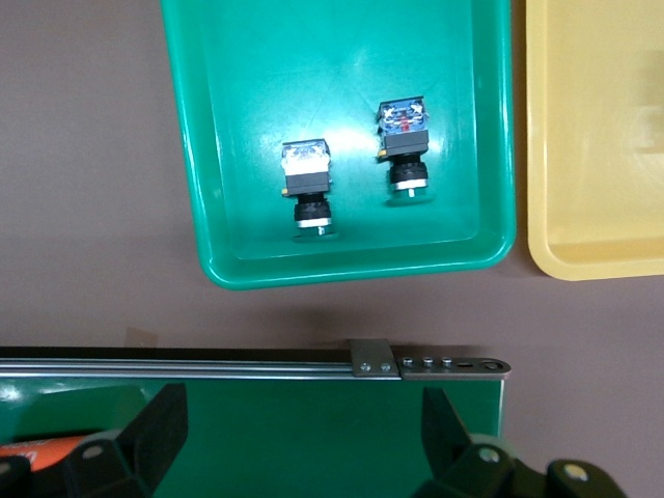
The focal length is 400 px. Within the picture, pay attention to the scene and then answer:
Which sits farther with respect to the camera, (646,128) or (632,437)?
(632,437)

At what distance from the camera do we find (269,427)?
29.5cm

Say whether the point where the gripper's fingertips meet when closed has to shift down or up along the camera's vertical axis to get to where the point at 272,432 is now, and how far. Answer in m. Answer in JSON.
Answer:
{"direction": "down", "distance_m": 0.074}

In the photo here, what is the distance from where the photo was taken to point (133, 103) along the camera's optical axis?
326 mm

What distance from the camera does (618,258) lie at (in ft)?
1.036

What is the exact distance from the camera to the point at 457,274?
1.127 feet

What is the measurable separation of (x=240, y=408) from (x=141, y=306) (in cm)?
13.8

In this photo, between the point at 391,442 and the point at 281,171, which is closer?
the point at 391,442

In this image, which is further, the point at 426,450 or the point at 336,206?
the point at 336,206

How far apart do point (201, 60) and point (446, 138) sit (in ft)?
0.672

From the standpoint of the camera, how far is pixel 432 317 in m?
0.350

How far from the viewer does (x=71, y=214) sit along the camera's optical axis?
34.4 cm

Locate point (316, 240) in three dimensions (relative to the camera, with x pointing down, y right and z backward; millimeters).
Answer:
(-9, -15, -341)

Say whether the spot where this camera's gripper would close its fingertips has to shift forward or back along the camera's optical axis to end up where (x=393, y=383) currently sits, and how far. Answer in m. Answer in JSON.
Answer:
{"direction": "forward", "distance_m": 0.124}

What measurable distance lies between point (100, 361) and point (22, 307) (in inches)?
4.44

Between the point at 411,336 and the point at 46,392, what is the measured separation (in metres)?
0.289

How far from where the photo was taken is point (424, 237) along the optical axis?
33.8 centimetres

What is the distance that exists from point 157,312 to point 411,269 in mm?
226

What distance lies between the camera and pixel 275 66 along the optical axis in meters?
0.320

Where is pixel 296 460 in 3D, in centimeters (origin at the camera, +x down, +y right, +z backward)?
(15.7, -2.9, -29.9)

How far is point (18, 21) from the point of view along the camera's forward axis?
31.8 cm

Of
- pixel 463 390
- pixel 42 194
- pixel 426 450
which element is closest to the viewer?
pixel 426 450

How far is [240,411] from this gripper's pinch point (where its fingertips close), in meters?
0.153

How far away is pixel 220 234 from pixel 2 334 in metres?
0.230

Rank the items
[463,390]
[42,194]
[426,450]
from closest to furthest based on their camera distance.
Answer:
1. [426,450]
2. [463,390]
3. [42,194]

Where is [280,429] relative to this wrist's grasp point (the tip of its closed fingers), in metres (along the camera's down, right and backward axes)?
(0.072, -0.029, -0.131)

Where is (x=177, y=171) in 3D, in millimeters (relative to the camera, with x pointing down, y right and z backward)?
(-66, -131, -335)
